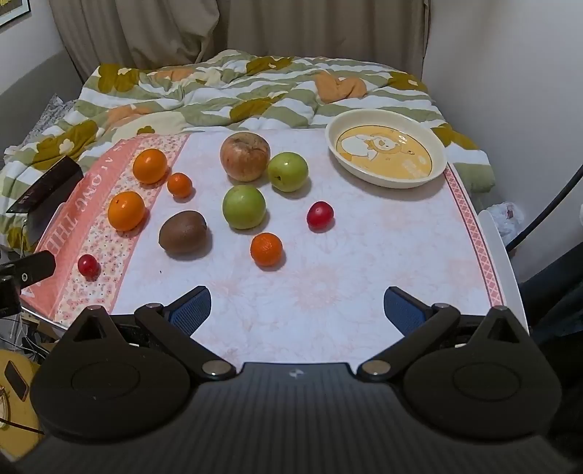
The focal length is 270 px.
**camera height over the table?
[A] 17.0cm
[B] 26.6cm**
[B] 26.6cm

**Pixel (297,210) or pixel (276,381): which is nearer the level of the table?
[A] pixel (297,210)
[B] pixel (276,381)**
[A] pixel (297,210)

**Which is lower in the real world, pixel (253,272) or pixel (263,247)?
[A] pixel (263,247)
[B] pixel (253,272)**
[B] pixel (253,272)

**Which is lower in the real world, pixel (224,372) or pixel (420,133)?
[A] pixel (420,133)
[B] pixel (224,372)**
[A] pixel (420,133)

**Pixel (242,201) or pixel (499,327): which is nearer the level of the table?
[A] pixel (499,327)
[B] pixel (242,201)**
[B] pixel (242,201)

